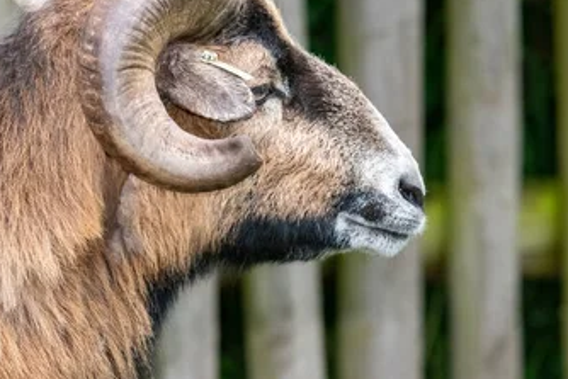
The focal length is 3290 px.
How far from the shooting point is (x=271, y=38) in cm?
937

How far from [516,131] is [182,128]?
520cm

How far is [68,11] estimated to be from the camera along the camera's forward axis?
894cm

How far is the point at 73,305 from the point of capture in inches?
353

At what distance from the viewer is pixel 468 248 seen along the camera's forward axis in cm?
1407

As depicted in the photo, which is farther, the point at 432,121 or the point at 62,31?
the point at 432,121

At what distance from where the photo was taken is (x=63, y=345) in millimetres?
8960

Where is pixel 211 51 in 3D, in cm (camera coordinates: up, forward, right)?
(38, 911, -20)

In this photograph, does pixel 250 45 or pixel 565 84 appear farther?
pixel 565 84

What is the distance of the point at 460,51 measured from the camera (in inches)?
551

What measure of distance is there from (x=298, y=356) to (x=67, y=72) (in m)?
4.61

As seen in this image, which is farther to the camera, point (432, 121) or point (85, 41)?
point (432, 121)

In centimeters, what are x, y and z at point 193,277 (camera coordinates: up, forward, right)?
(-26, 969, -27)

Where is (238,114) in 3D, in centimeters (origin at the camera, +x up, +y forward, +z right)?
(21, 907, -12)

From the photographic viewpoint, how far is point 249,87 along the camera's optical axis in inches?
361

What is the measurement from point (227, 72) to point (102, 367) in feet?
2.95

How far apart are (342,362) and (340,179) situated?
4409 mm

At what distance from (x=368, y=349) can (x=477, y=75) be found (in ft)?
4.15

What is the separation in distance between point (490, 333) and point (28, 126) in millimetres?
5550

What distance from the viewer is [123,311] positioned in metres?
9.22

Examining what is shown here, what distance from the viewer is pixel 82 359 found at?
9.07 m
